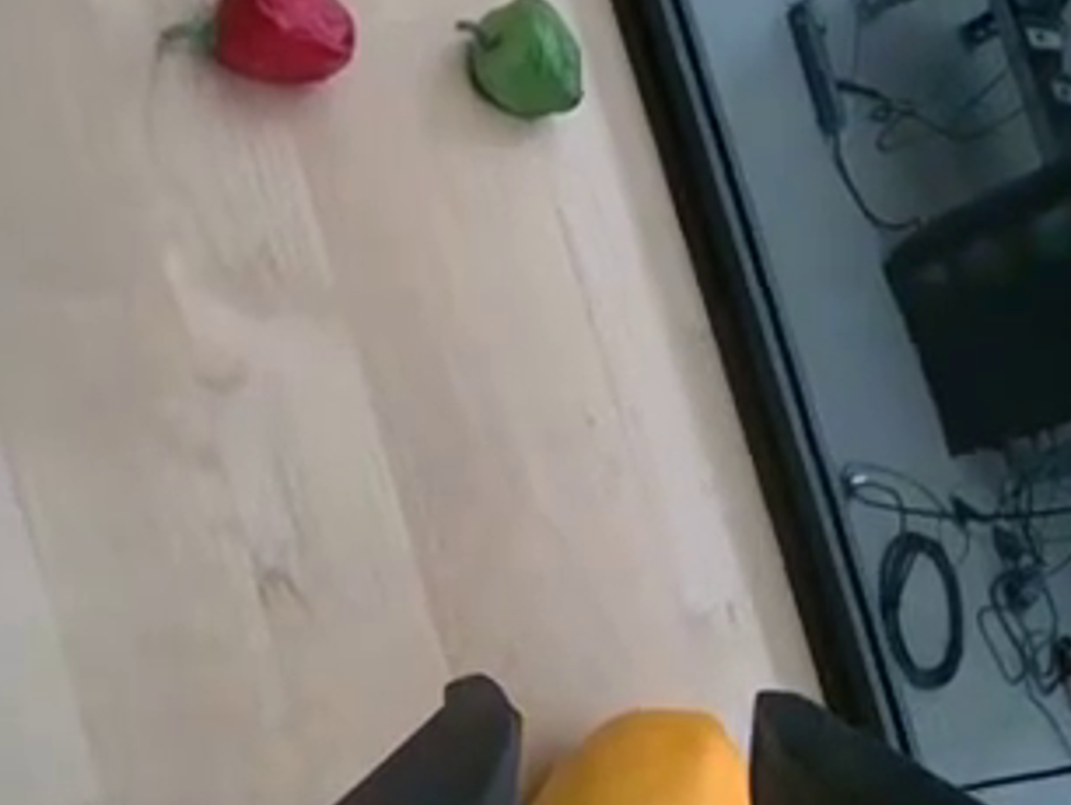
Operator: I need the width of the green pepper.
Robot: Around 3.2 cm
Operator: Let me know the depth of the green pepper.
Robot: Around 33.9 cm
